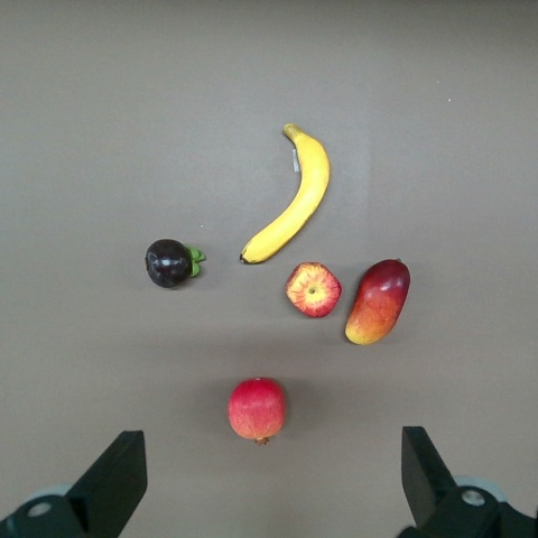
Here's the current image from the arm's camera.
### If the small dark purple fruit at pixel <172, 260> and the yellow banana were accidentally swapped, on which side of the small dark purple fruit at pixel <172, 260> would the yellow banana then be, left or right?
left

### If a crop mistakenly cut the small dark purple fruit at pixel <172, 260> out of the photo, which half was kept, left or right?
right

